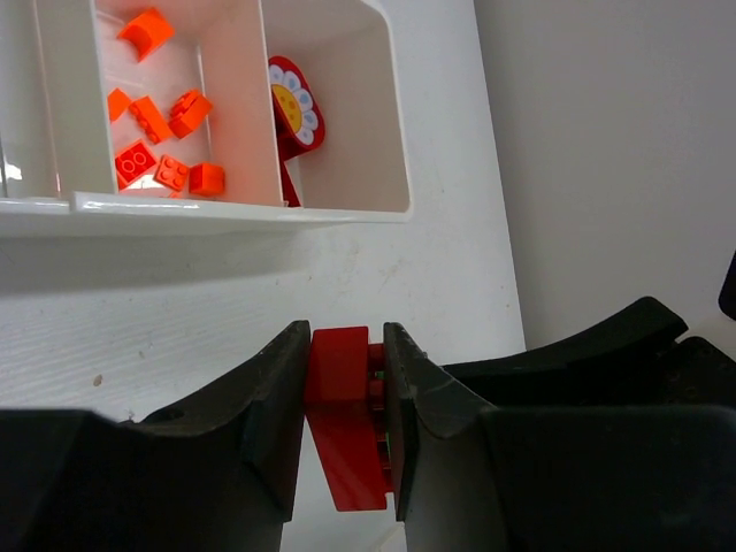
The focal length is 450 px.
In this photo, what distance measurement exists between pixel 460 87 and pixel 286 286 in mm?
398

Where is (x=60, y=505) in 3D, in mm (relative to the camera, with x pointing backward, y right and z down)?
(-30, -21, 15)

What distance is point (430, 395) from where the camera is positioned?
86 mm

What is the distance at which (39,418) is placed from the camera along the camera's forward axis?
3.3cm

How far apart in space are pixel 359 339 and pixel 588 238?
1.924ft

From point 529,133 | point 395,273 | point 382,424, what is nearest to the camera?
point 382,424

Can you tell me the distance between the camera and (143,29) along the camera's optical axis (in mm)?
239

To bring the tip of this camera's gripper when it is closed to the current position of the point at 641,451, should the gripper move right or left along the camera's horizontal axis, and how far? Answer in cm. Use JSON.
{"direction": "right", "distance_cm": 2.5}

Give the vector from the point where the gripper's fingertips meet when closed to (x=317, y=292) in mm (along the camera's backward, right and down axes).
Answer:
(-200, -35, -8)

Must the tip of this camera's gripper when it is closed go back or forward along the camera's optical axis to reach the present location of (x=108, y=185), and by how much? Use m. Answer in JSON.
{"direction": "forward", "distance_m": 0.028}

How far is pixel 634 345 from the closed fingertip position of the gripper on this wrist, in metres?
0.12

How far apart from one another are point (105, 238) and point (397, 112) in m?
0.19

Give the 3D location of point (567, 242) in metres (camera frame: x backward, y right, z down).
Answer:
(-0.649, 0.286, -0.058)

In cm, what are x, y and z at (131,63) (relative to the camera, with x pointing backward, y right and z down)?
(-24.8, -13.3, -12.2)

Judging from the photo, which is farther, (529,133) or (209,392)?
(529,133)

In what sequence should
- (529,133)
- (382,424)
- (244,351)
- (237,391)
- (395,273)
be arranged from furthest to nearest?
(529,133) → (395,273) → (244,351) → (382,424) → (237,391)

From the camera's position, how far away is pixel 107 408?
22.8 cm

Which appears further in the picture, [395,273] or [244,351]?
[395,273]

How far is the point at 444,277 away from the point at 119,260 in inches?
13.38

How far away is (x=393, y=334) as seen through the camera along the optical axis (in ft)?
0.43

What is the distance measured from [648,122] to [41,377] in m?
0.67

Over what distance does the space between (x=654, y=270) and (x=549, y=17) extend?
376 mm

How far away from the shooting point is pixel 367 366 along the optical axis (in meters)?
0.13

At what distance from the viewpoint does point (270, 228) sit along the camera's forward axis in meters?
0.28

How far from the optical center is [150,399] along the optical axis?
0.24m

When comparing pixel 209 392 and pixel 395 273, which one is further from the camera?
pixel 395 273

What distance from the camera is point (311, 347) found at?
0.13 m
